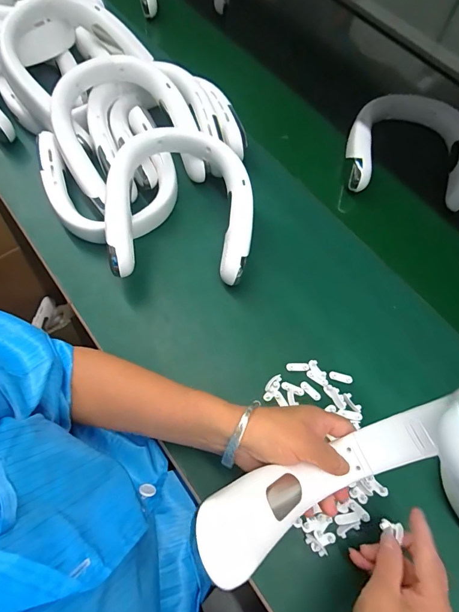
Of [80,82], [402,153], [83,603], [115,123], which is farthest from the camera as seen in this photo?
[402,153]

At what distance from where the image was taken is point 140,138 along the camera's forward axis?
0.480m

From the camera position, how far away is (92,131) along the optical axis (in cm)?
55.2

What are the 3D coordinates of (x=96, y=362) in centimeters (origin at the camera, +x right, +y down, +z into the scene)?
(-14.0, 6.0, 37.2)

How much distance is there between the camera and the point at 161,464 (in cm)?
44.2

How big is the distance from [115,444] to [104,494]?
145 millimetres

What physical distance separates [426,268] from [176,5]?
2.532ft

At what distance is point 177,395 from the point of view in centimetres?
34.4

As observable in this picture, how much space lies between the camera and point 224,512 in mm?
236

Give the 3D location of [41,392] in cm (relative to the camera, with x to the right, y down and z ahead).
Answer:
(-15.7, 7.3, 29.4)

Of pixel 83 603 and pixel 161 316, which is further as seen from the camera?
pixel 161 316

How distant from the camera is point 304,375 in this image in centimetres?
45.2

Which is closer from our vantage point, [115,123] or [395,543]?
[395,543]

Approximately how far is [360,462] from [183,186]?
1.445 feet

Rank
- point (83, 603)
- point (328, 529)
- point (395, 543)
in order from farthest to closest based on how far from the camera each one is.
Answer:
point (328, 529) → point (395, 543) → point (83, 603)

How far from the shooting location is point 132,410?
1.119ft

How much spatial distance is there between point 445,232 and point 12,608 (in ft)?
2.179

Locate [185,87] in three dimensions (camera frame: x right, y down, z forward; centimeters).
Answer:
(-6.9, -33.2, 57.0)

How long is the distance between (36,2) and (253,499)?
2.380 ft

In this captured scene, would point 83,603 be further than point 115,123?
No

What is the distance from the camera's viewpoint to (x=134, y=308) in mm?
486

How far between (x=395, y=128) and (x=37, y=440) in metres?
0.701

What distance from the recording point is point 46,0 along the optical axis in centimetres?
56.3
